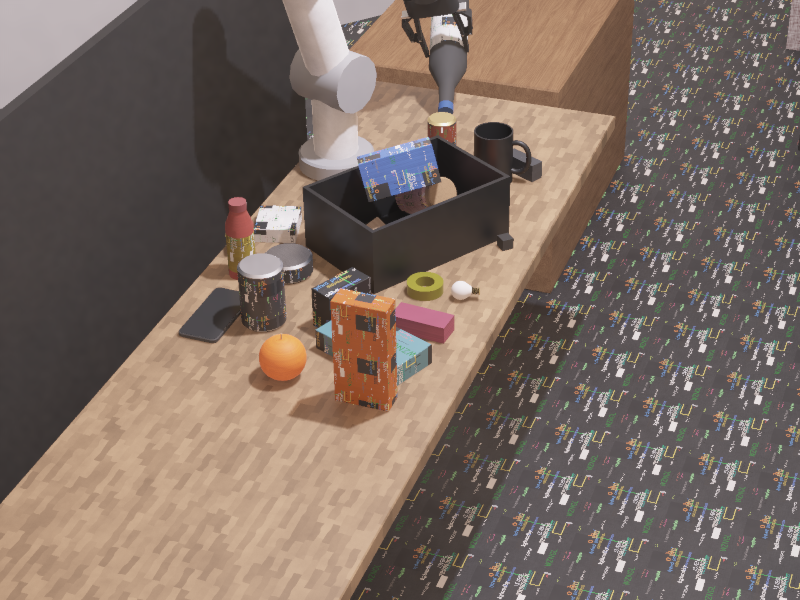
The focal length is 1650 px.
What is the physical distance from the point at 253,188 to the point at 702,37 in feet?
7.429

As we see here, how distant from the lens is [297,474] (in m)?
2.374

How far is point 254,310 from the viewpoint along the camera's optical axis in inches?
104.46

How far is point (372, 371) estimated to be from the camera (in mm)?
2464

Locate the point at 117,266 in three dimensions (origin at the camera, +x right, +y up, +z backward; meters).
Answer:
(-0.493, 0.058, -2.876)

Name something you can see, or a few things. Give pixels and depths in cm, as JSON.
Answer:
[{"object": "block", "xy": [424, 322], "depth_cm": 264.3}, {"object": "bulb", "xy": [463, 290], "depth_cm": 273.0}]

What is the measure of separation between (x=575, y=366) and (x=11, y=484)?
4.810 feet

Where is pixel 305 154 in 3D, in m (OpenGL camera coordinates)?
(-0.179, 0.275, -3.113)

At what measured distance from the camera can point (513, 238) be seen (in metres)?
2.872

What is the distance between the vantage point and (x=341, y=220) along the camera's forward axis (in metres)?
2.769

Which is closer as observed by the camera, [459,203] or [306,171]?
[459,203]

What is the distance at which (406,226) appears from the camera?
274.7 centimetres

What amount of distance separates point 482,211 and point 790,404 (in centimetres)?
108.0

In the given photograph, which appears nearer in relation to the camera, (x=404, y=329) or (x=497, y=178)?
(x=404, y=329)

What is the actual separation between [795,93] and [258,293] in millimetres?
2666

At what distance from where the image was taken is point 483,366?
146.05 inches

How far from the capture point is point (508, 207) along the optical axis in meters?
2.887

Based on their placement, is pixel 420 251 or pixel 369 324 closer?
pixel 369 324
